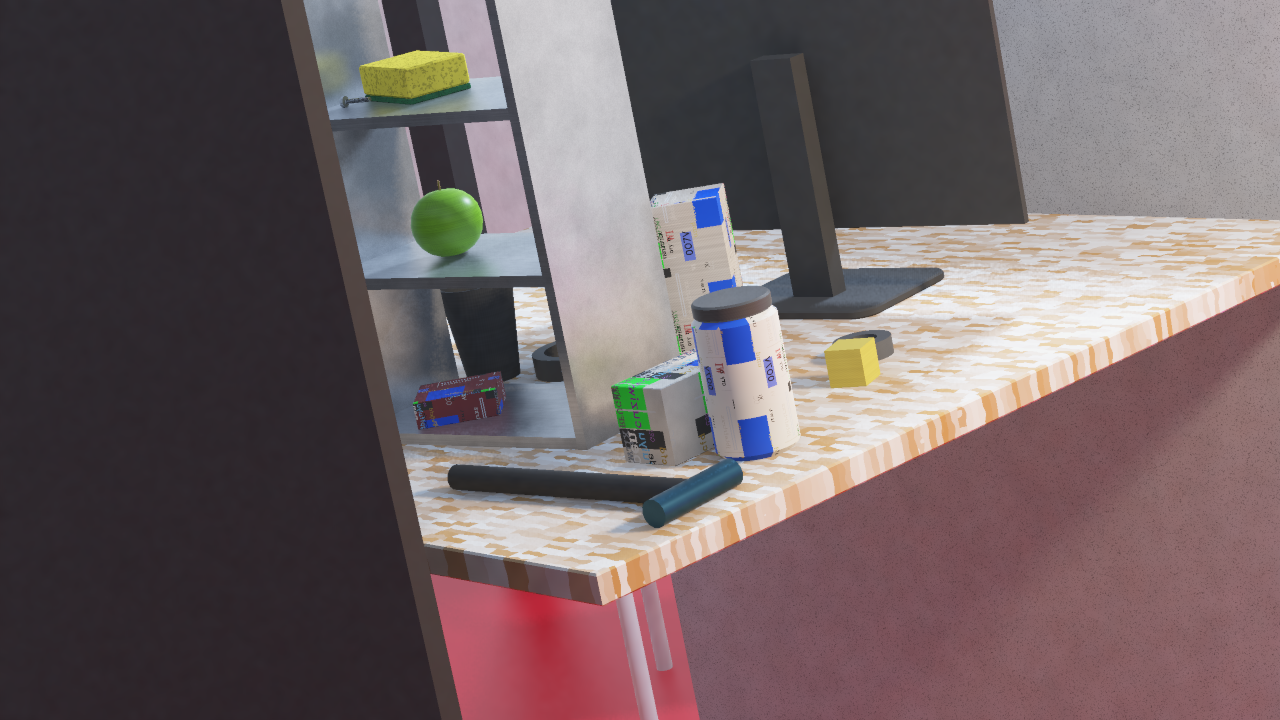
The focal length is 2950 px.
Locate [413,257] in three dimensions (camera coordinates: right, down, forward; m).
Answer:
(-0.235, -0.106, 3.055)

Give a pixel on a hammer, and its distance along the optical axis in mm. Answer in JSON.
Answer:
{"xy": [604, 486], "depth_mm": 2680}

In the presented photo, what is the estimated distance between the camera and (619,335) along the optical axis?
9.569ft

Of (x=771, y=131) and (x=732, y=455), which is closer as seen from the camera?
(x=732, y=455)

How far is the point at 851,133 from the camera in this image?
10.511 ft

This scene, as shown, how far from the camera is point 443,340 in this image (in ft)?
10.420

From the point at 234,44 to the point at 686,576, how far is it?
2.038 metres

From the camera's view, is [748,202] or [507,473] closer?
[507,473]

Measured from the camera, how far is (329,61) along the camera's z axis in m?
3.041

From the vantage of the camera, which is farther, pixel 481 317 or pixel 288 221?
pixel 481 317

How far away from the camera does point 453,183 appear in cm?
559.4

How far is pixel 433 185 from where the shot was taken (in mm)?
5644

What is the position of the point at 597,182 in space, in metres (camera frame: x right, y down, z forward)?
(-0.042, -0.174, 2.890)

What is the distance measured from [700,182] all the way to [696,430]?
0.638 meters

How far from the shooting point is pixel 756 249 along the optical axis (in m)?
3.616

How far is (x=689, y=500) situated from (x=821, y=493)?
0.137 m

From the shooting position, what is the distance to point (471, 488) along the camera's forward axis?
2801 millimetres

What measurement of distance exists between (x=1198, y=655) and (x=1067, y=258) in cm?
57.4

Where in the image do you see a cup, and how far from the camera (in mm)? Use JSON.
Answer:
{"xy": [484, 329], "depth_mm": 3190}
